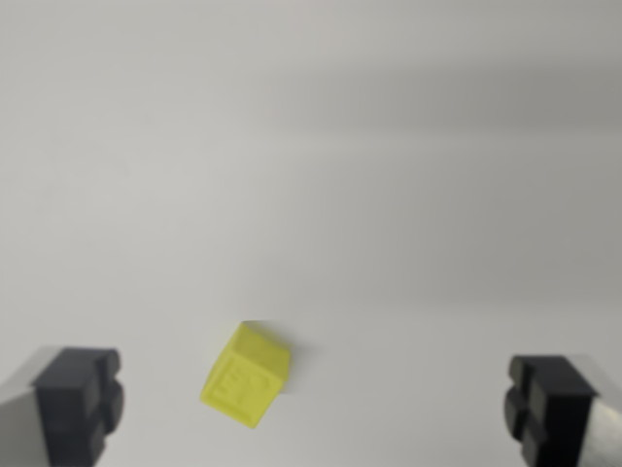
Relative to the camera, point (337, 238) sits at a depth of 43.5 centimeters.
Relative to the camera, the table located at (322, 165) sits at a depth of 42.0 centimeters.
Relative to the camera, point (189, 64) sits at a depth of 40.3 centimeters.
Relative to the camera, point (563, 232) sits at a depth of 43.1 centimeters.
